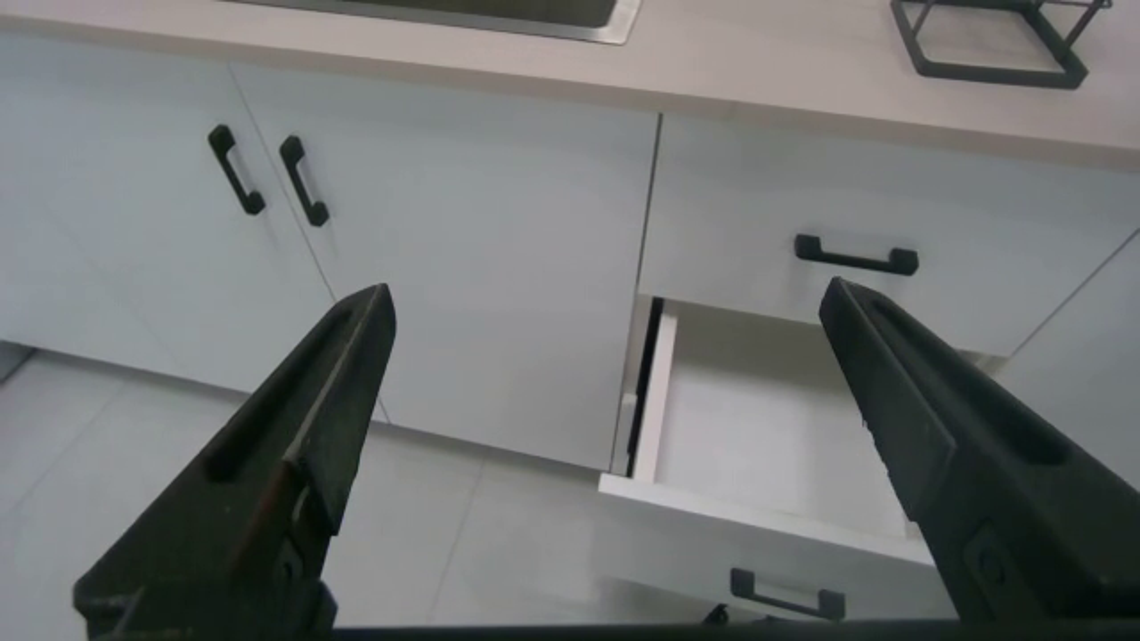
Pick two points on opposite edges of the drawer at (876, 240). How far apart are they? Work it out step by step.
True size ≈ 36.9 cm
Edges: (650, 212), (1094, 268)
Size in the image = √((1094 - 650)² + (268 - 212)²) = 448 px
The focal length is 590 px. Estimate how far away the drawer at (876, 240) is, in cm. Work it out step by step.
Depth = focal length · true size / size in the image = 590 · 36.9 / 448 = 48.6 cm
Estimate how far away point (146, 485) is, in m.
1.057
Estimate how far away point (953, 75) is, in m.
0.456
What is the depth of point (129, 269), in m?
0.805
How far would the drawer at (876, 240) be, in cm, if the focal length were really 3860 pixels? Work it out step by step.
Depth = focal length · true size / size in the image = 3860 · 36.9 / 448 = 317.9 cm
